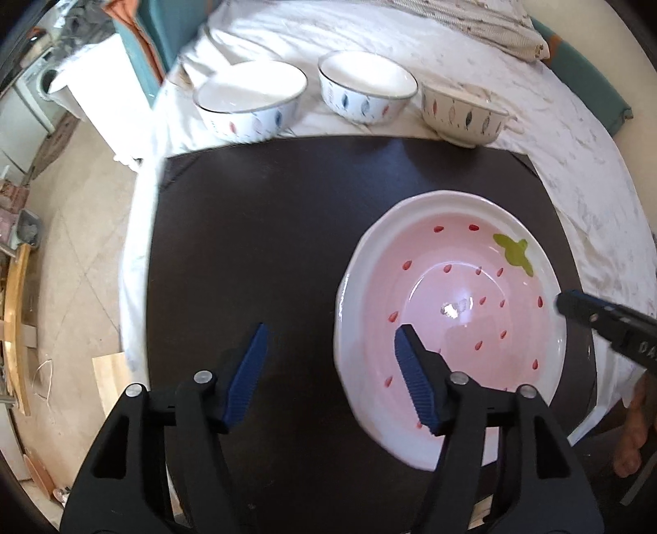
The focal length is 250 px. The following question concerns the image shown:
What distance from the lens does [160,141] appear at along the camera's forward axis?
0.219 m

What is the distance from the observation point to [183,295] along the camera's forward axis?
0.174 meters

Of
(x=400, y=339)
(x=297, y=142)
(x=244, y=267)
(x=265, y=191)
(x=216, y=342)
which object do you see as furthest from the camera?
(x=297, y=142)

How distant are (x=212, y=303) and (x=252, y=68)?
0.253 meters

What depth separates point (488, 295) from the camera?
17.4 cm

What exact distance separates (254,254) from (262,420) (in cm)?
12.6

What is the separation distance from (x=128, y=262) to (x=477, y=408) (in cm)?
27.4

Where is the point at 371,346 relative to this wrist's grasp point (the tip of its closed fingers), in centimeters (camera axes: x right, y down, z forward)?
(2.5, 1.5, 1.5)

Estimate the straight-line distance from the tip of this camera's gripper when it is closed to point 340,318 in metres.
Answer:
0.009

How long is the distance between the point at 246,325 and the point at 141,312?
9.8 cm

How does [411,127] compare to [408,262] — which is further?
[411,127]

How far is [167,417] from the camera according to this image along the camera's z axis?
5.9cm

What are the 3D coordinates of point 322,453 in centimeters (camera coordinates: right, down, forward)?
(-0.6, 13.5, 14.3)

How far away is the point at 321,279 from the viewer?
189mm

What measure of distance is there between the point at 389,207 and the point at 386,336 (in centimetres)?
11.5

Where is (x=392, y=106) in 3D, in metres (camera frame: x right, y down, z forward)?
(0.064, -0.162, 0.219)

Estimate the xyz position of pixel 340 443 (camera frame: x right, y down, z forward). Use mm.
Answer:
(7, 127, 147)

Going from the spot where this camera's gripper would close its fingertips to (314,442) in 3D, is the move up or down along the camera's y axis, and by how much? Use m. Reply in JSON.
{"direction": "down", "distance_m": 0.091}

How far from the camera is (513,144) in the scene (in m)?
0.280

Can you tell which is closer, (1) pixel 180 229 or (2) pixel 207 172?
(1) pixel 180 229

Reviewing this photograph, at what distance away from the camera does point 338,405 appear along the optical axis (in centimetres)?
15.8

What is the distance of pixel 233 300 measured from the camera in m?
0.177

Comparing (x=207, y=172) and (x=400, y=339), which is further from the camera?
(x=207, y=172)

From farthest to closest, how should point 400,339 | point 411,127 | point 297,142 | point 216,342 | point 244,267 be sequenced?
point 411,127 > point 297,142 > point 244,267 > point 216,342 > point 400,339

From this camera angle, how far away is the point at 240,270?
7.30 inches

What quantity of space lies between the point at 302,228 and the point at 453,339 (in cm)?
14.4

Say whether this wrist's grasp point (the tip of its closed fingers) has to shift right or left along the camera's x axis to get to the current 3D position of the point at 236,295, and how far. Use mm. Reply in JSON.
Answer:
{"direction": "left", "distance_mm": 70}
